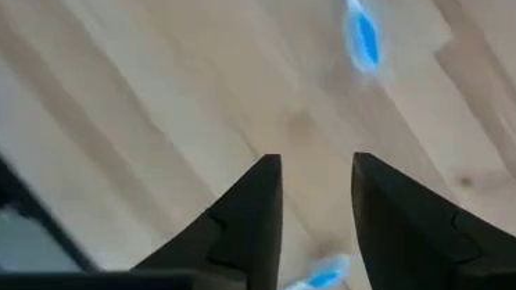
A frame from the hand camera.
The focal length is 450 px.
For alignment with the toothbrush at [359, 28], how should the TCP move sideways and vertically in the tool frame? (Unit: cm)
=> 2.9 cm right, then 0.9 cm up.
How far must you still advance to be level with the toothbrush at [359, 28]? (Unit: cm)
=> 13.3 cm.
